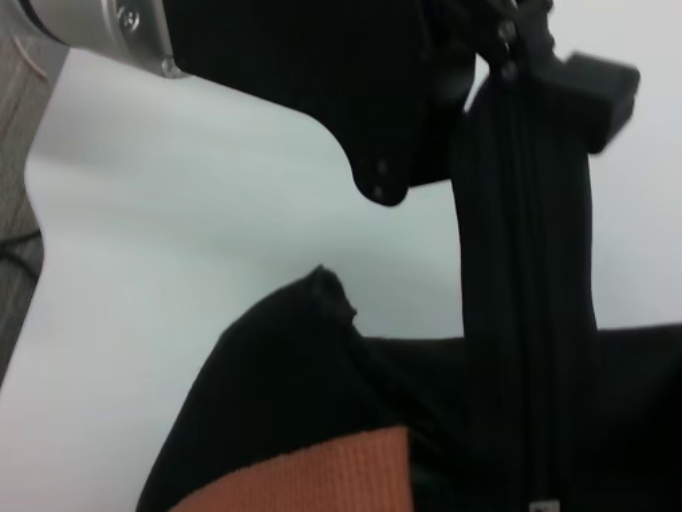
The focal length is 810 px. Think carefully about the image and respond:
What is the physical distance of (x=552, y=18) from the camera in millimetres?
487

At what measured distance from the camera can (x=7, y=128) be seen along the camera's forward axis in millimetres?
1330

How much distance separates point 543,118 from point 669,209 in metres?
0.264

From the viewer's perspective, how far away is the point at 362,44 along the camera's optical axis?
20.8 cm

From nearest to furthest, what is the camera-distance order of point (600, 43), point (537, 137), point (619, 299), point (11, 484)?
point (537, 137) < point (11, 484) < point (619, 299) < point (600, 43)

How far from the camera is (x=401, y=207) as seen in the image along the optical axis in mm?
405

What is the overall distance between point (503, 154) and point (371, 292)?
0.623 feet

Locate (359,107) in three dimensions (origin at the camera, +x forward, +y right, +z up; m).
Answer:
(0.220, 0.005, 0.040)

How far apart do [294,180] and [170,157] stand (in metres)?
0.060

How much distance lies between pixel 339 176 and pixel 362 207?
0.021 meters

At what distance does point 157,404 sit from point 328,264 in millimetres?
100

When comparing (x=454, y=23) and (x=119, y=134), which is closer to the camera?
(x=454, y=23)

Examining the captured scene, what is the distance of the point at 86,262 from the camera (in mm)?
366

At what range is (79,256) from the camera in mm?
367

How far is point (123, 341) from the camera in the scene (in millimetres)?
350

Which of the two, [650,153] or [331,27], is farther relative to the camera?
[650,153]

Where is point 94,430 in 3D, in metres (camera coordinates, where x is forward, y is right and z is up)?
(0.330, -0.098, -0.069)

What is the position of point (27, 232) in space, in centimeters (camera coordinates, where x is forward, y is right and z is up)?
(124.5, -46.8, 3.5)

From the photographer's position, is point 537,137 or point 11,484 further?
point 11,484

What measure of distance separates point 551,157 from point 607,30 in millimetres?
337

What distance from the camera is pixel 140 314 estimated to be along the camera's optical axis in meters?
0.357

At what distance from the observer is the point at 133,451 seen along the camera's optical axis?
0.328m

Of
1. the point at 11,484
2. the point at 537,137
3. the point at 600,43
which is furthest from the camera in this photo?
the point at 600,43
